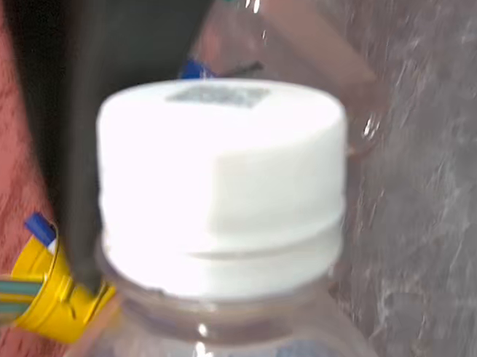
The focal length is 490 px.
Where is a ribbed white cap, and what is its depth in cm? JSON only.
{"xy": [220, 158], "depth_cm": 5.2}
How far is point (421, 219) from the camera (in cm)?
30.6
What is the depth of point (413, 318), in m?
0.28
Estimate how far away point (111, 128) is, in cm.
5.8
